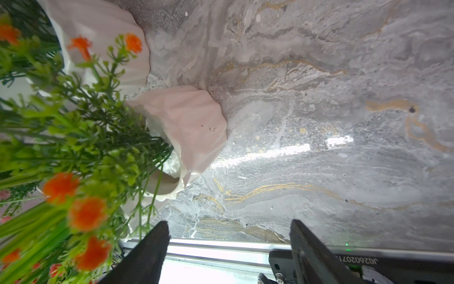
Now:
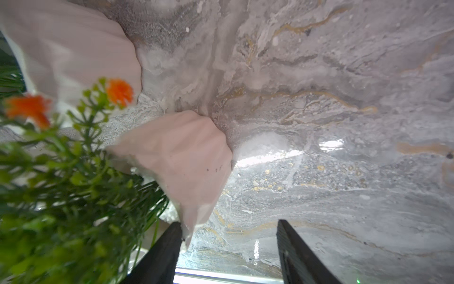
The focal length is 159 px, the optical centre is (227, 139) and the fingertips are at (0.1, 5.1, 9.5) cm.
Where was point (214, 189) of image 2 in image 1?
[208, 144]
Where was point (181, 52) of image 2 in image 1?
[182, 34]
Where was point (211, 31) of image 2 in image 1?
[205, 13]
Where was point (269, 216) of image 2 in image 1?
[261, 180]
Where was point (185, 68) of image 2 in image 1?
[186, 48]
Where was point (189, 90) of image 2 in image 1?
[189, 67]
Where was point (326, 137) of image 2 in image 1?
[306, 101]
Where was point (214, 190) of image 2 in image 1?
[209, 145]
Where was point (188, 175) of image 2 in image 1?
[185, 125]
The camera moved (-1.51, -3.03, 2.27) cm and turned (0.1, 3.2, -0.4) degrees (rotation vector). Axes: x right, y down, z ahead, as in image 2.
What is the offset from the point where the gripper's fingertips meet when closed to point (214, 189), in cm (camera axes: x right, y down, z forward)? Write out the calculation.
Same point in image 1: (208, 144)
Lens distortion: small
Without the rotation = (208, 144) rotated by (-0.1, -3.2, 0.4) degrees = (199, 144)
Parallax in y = 144 − 189 = -45 px
Pixels from centre = 144 − 139 = 5 px
Depth = (focal length × move down − pixels from centre × move ahead) / parallax = (159 × (-3.03) − 5 × 2.27) / (-45) = (-481.77 − 11.35) / (-45) = -493.12 / (-45) = 11.0 cm
Right of the camera ≈ -0.9 cm
Down from the camera ≈ 3.2 cm
From the fingertips = (right, down, depth) − fingertips = (-0.9, 3.2, 11.0) − (0.1, 5.1, 9.5) = (-1.0, -1.9, 1.5) cm
Between the fingers? no
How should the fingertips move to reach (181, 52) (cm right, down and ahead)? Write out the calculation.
Same point in image 1: (182, 34)
Lens distortion: small, but non-square pixels can throw off triangulation
Depth by eye ≈ 13.9 cm
Right of the camera ≈ -4.0 cm
Down from the camera ≈ -7.0 cm
From the fingertips = (right, down, depth) − fingertips = (-4.0, -7.0, 13.9) − (0.1, 5.1, 9.5) = (-4.1, -12.1, 4.4) cm
Between the fingers? no
